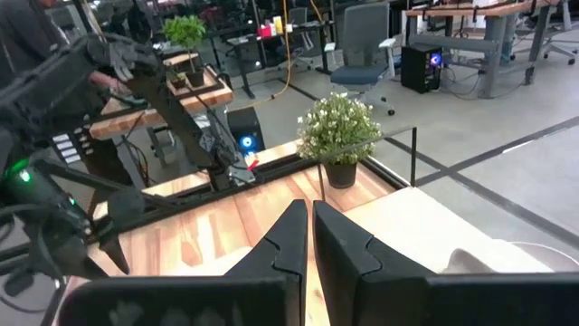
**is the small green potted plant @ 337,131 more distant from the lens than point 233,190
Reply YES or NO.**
NO

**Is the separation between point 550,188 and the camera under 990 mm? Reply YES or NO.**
NO

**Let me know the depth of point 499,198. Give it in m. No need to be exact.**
2.00 m, roughly.

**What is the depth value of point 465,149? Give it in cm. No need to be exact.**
About 260 cm from the camera.

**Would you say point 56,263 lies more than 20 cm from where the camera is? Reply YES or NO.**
YES

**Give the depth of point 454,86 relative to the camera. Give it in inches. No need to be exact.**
I'd say 156 in.

